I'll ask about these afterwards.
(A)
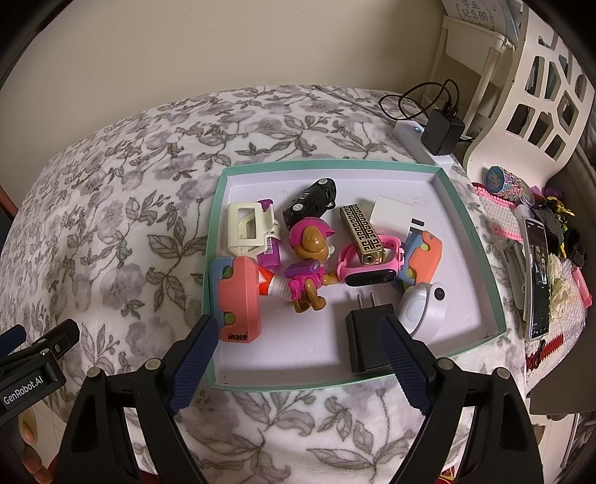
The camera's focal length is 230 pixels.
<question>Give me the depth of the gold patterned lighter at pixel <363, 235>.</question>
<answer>approximately 7.5 inches</answer>
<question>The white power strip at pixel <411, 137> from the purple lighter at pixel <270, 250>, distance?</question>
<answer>approximately 11.3 inches</answer>
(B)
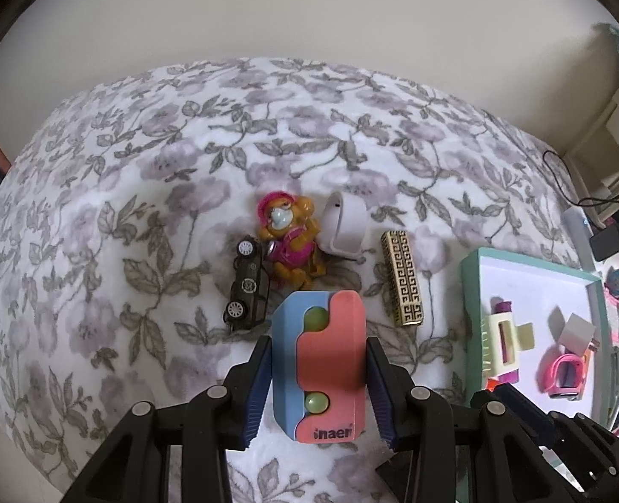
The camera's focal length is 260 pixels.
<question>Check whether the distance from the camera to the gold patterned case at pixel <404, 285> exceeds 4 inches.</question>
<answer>yes</answer>
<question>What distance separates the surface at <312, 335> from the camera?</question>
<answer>approximately 4.1 inches</answer>
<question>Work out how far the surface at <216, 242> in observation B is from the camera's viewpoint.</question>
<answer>approximately 8.4 inches</answer>
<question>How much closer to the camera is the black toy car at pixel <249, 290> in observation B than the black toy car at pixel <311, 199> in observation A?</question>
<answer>1.9 inches</answer>
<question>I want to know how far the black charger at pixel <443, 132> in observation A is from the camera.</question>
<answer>approximately 9.1 inches</answer>
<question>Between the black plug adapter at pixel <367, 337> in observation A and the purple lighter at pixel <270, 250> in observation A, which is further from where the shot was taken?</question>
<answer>the purple lighter</answer>
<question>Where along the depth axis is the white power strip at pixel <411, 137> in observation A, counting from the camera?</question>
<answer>approximately 11.7 inches</answer>
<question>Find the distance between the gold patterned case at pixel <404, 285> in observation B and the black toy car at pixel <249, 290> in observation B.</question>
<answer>approximately 4.6 inches</answer>
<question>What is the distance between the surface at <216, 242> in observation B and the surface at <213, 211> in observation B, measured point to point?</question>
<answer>approximately 1.3 inches</answer>
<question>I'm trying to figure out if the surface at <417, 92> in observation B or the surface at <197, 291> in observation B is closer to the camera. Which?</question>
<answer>the surface at <197, 291> in observation B</answer>
